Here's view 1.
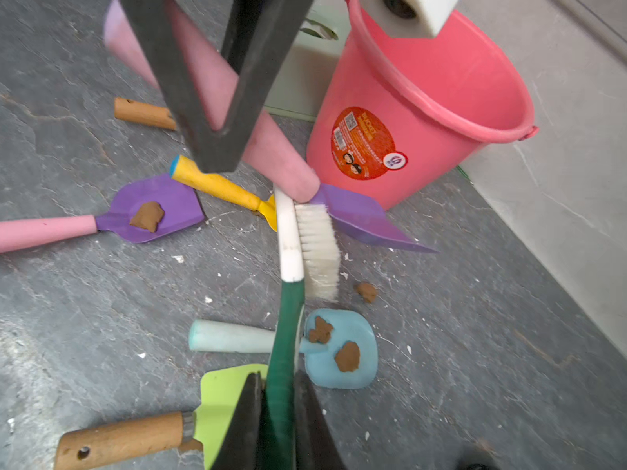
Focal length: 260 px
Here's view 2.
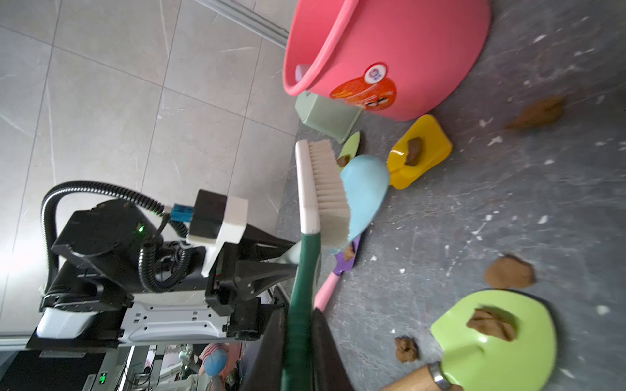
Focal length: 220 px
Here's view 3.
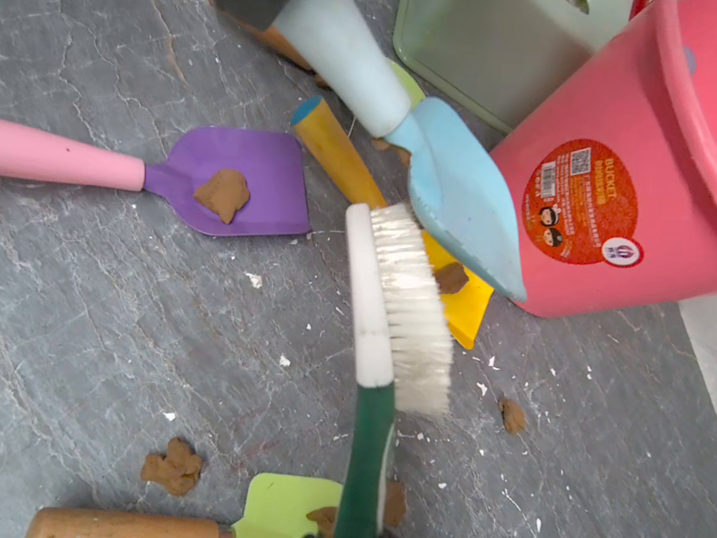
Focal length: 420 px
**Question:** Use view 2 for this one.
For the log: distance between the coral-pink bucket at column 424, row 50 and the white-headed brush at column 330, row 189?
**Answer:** 203 mm or so.

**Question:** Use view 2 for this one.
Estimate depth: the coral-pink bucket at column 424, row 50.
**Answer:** Somewhere near 225 mm.

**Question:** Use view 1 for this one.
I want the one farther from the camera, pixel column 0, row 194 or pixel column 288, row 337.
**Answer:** I'd go with pixel column 0, row 194.

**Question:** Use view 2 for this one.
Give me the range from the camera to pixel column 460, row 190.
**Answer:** Around 241 mm.

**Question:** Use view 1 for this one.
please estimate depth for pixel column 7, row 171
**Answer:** I'd say 225 mm.

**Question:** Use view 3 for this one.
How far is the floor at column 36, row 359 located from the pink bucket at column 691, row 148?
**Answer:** Straight line: 337 mm.

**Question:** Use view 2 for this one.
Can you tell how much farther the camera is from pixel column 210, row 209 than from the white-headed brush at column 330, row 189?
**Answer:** 70 mm more distance.

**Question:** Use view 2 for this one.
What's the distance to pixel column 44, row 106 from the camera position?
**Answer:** 579 mm from the camera.

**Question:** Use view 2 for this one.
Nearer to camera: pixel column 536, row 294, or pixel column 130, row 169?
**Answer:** Closer: pixel column 536, row 294

